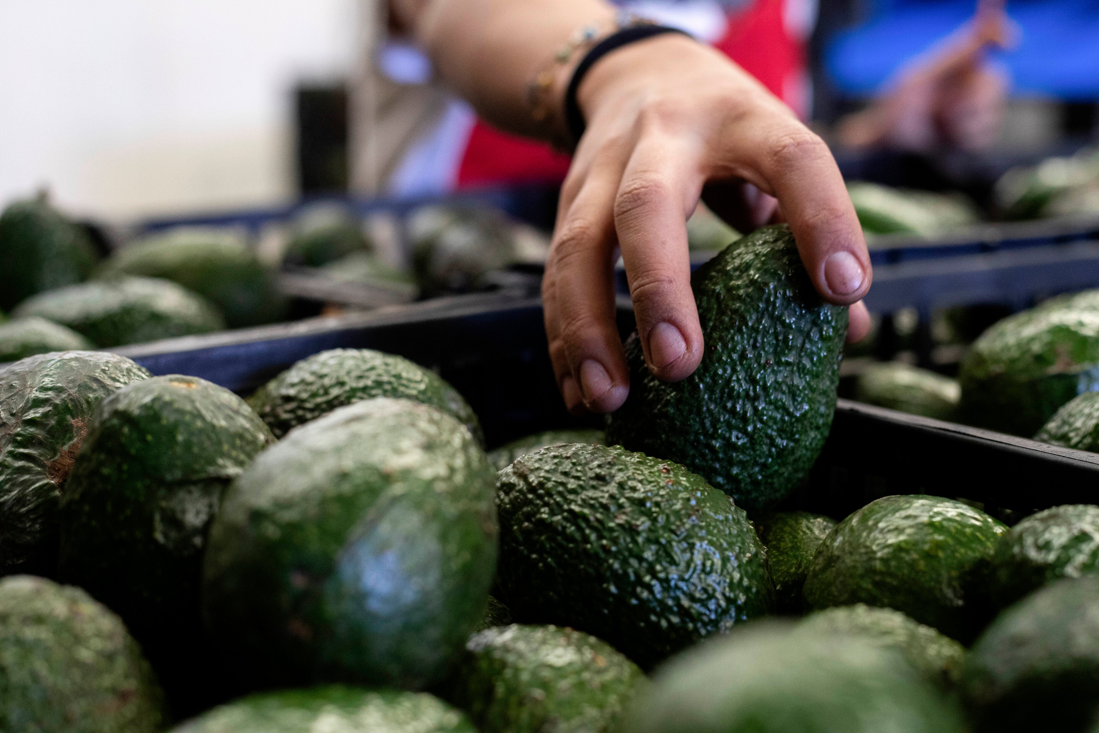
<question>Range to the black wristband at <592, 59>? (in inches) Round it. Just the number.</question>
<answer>26</answer>
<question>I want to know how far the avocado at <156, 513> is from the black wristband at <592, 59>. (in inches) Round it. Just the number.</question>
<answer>13</answer>
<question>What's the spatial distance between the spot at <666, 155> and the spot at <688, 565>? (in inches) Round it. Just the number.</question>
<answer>6</answer>
